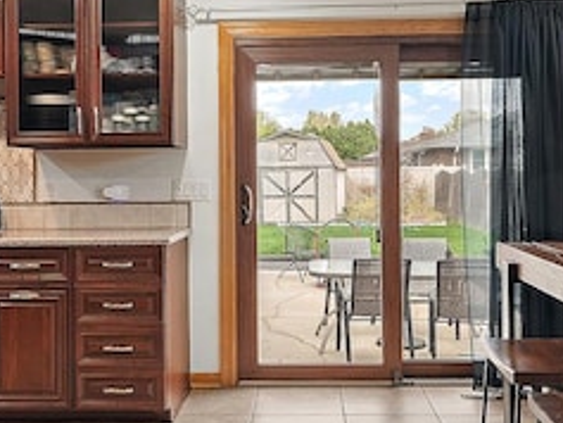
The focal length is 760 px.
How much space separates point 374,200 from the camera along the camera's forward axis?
177 inches

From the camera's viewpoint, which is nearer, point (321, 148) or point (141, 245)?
point (141, 245)

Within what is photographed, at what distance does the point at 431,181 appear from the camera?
449 centimetres

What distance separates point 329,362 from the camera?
4552mm

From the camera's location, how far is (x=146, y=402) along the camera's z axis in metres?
3.80

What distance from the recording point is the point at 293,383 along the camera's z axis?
14.8 ft

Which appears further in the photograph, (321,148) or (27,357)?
(321,148)

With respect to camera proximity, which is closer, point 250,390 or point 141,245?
point 141,245

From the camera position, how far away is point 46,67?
4.02 metres

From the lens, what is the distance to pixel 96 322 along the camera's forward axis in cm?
378

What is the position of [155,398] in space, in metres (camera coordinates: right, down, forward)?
(-0.61, 0.90, 3.81)

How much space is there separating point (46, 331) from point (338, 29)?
2.28 metres

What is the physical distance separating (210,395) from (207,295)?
0.55 metres

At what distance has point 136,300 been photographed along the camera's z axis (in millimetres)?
3773

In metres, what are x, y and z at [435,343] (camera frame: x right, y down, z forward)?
(0.91, 0.77, 4.55)

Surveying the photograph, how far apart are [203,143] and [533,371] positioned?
2.52m

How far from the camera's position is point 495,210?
4280mm

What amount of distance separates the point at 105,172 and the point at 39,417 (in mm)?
1364

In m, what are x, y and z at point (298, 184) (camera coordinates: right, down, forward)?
(0.10, -0.17, 4.49)

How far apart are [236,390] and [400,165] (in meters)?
1.61

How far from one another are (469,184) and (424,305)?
0.77 metres
